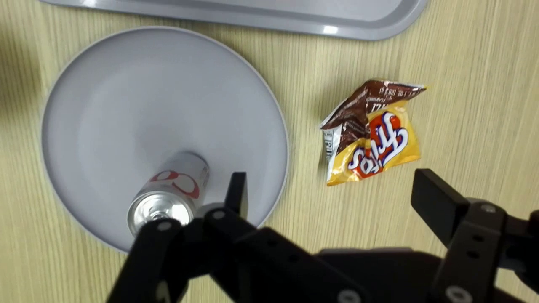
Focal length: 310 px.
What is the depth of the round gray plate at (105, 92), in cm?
33.2
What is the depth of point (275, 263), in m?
0.081
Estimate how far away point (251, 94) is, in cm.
33.0
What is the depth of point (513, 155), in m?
0.375
